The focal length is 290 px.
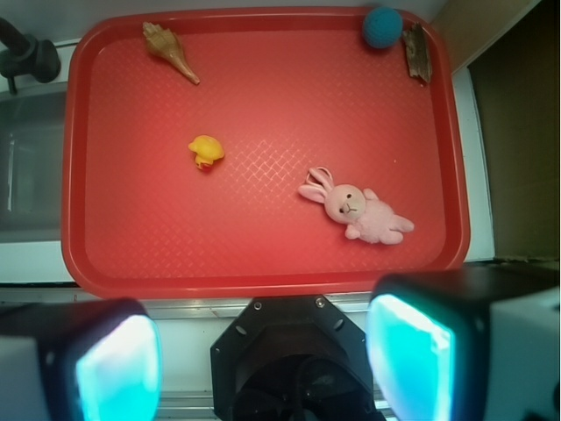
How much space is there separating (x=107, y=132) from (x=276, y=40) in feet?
0.669

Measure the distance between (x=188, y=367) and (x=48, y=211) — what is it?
0.222m

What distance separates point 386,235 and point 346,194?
5.2 cm

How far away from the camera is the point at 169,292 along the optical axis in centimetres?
26.9

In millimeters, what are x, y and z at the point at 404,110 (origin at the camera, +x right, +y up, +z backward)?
(145, 109, -297)

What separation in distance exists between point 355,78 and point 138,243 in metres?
0.280

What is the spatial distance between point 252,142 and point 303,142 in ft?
0.169

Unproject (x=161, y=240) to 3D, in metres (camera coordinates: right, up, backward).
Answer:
(-0.103, -0.026, -0.284)

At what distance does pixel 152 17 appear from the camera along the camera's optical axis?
0.296 metres

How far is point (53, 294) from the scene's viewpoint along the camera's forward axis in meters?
0.288

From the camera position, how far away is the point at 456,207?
279 mm

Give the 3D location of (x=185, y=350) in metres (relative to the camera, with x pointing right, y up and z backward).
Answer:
(-0.081, -0.135, -0.282)

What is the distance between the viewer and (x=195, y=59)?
0.989 ft

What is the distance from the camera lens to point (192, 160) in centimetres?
29.2

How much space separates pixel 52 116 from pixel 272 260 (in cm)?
29.2

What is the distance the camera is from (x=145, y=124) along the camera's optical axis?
29.5 cm

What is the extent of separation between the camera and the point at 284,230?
286mm

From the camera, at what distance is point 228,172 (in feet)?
0.953
